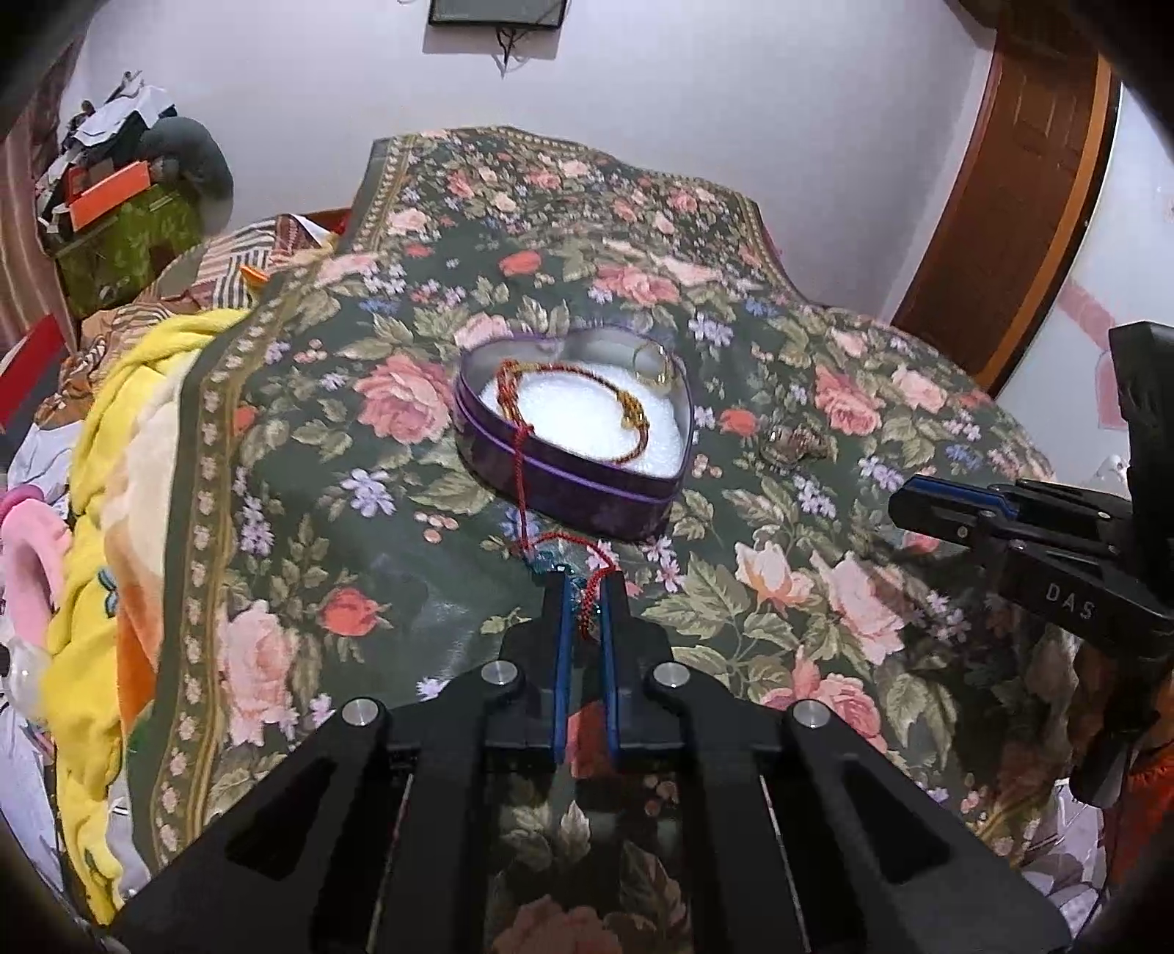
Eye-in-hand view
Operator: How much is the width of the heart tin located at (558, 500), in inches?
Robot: 3.7
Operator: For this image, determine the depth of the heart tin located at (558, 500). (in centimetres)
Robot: 16.4
